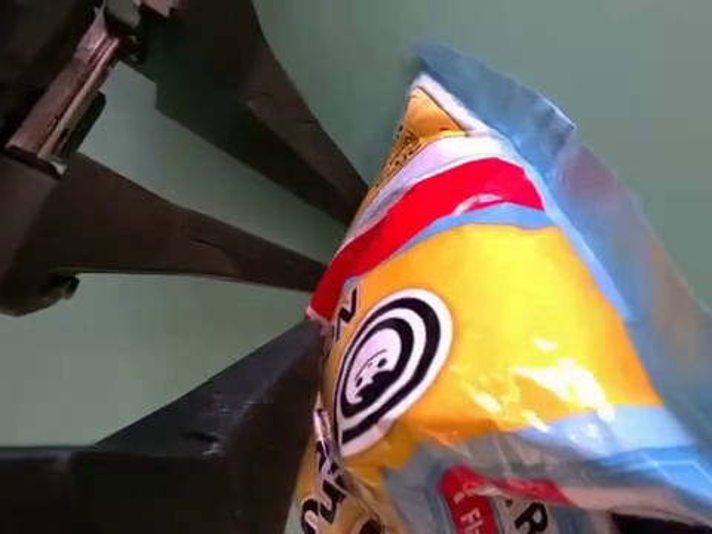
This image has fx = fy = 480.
Could you estimate how far the point at (217, 181) is from the camera in centimeters? Just the number. 16.2
farther from camera: the point at (632, 264) than the point at (568, 300)? yes
Which of the point at (519, 79) and the point at (384, 466) is at the greater distance from the camera? point at (519, 79)
